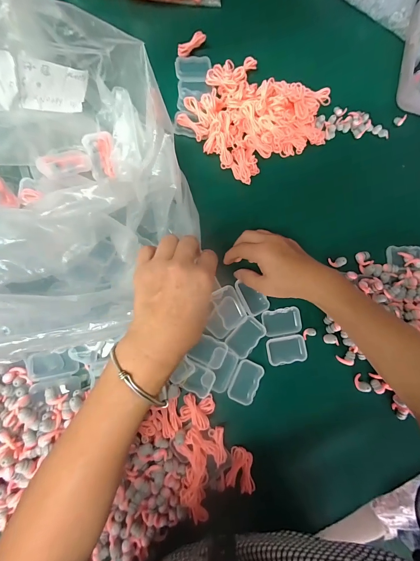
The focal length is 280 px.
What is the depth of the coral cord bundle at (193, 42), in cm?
44.2
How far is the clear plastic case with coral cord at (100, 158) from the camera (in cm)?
35.1
